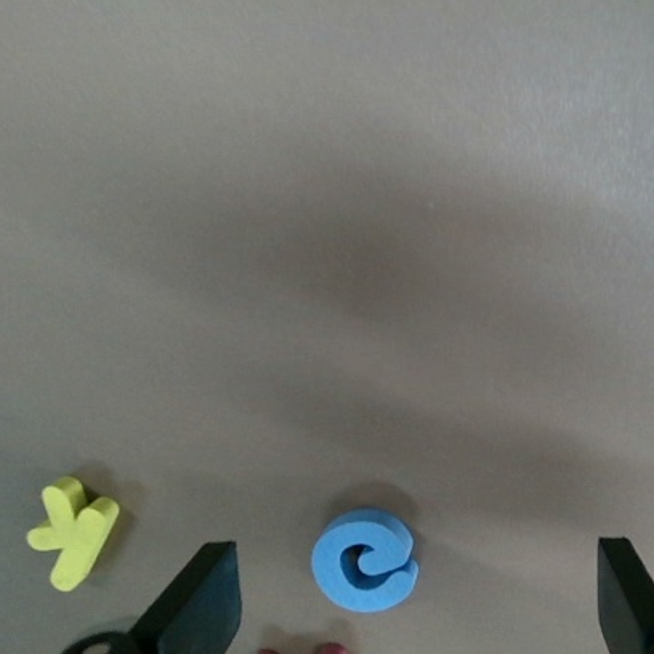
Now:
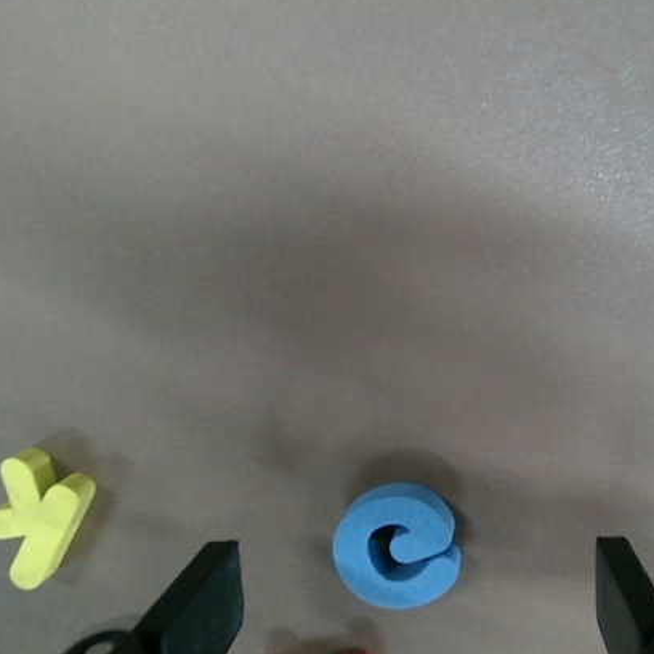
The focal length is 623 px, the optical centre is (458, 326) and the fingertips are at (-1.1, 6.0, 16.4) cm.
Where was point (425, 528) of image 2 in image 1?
[386, 547]
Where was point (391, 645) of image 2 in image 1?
[362, 640]
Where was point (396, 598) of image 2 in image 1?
[364, 603]
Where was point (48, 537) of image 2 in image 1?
[81, 550]
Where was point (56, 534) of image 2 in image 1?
[88, 548]
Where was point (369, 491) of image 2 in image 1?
[341, 516]
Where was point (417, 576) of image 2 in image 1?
[381, 585]
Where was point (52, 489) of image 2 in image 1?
[83, 511]
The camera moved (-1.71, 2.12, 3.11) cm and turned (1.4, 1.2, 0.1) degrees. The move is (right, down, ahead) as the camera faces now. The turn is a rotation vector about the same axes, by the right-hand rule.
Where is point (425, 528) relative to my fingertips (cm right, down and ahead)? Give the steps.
Same point in image 1: (386, 547)
Lens distortion: small
With the camera's turn undone = (386, 547) rotated by (-1.4, -1.2, -0.1) degrees = (372, 565)
Parallax in x = 372 - 425 = -53 px
Pixels from centre = 372 - 458 = -86 px
Depth = (focal length × move right - pixels from centre × move ahead) / parallax = (623 × (-1.71) - (-86) × 3.11) / (-53) = (-1065.33 - (-267.46)) / (-53) = -797.87 / (-53) = 15.1 cm
Right of the camera = (x - centre x) × depth / focal length = (425 - 458) × 15.1 / 623 = -0.8 cm
Down from the camera = (y - centre y) × depth / focal length = (528 - 326) × 15.1 / 623 = 4.9 cm
Offset = (right, down, depth) - fingertips = (-0.8, 4.9, 15.1) - (-1.1, 6.0, 16.4) = (0.3, -1.1, -1.3) cm
Would the fingertips close on that exact spot? maybe
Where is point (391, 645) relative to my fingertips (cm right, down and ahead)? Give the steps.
Same point in image 1: (362, 640)
Lens distortion: small
With the camera's turn undone = (362, 640) rotated by (-1.4, -1.2, -0.1) degrees = (348, 661)
Parallax in x = 348 - 391 = -43 px
Pixels from centre = 348 - 458 = -110 px
Depth = (focal length × move right - pixels from centre × move ahead) / parallax = (623 × (-1.71) - (-110) × 3.11) / (-43) = (-1065.33 - (-342.1)) / (-43) = -723.23 / (-43) = 16.8 cm
Right of the camera = (x - centre x) × depth / focal length = (391 - 458) × 16.8 / 623 = -1.8 cm
Down from the camera = (y - centre y) × depth / focal length = (645 - 326) × 16.8 / 623 = 8.6 cm
Offset = (right, down, depth) - fingertips = (-1.8, 8.6, 16.8) - (-1.1, 6.0, 16.4) = (-0.7, 2.6, 0.4) cm
Would the fingertips close on that exact spot? no
